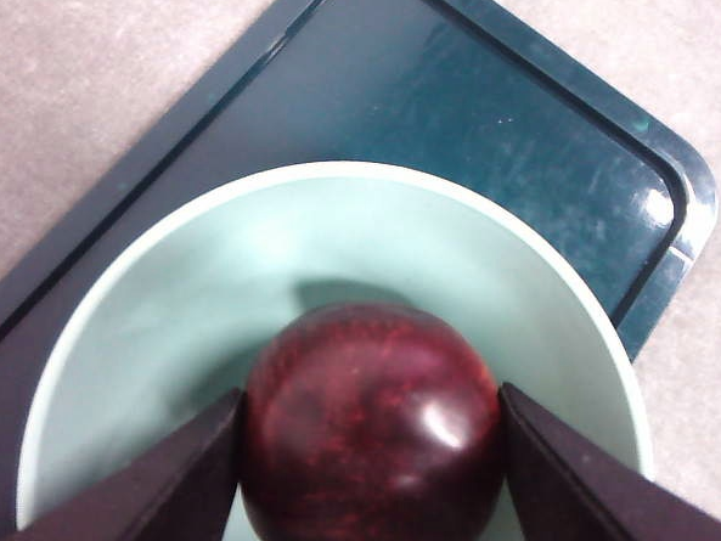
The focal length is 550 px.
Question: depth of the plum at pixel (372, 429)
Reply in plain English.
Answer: The estimated depth of the plum at pixel (372, 429) from the camera is 99 mm.

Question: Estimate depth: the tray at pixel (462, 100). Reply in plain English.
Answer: From the lens, the tray at pixel (462, 100) is about 188 mm away.

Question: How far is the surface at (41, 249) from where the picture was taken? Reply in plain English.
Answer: The surface at (41, 249) is at a depth of 163 mm.

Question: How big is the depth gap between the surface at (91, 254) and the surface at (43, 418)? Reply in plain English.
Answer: Measured from the camera, the surface at (91, 254) sits behind the surface at (43, 418) by 63 mm.

